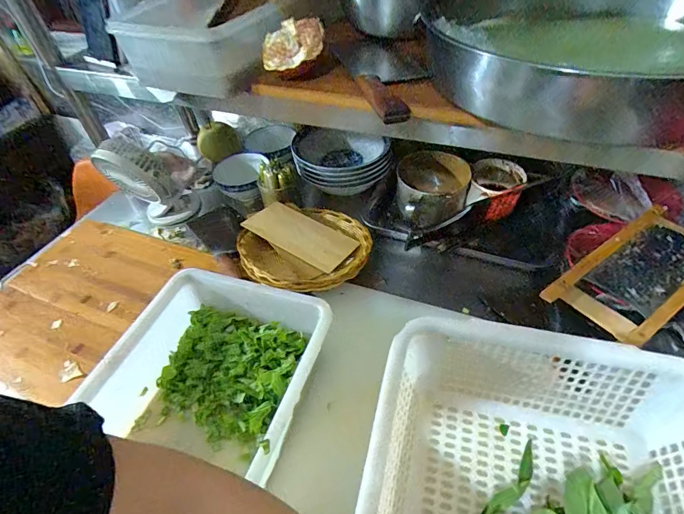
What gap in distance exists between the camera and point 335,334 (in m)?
0.609

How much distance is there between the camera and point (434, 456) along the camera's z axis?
1.527ft

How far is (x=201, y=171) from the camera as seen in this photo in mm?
935

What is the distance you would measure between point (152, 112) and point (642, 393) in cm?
126.4

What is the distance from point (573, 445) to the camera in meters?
0.462

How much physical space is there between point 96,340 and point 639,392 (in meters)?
0.764

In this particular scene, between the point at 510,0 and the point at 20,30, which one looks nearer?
the point at 510,0

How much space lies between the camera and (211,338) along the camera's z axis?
22.12 inches

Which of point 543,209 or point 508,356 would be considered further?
point 543,209

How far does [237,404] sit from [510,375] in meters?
0.347

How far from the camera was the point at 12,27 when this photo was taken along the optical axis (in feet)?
3.598

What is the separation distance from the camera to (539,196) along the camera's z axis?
0.701 m

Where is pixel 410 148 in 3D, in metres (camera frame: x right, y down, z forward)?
(0.134, -0.211, 0.755)

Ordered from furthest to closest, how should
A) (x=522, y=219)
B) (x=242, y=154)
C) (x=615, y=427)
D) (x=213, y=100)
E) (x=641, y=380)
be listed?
(x=242, y=154) > (x=522, y=219) > (x=213, y=100) > (x=615, y=427) > (x=641, y=380)

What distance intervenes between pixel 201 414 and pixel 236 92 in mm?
457

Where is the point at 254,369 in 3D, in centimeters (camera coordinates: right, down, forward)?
(-11.9, 15.3, 52.6)

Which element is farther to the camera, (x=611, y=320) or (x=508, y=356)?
(x=611, y=320)

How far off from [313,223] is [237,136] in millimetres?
456

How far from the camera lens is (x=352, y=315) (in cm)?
62.9

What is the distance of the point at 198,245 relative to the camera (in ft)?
2.589

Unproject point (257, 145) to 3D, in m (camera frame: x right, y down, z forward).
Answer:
(-0.230, -0.304, 1.052)

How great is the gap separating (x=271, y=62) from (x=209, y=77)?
0.333 feet

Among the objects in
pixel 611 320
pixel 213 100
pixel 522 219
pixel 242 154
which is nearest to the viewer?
pixel 611 320
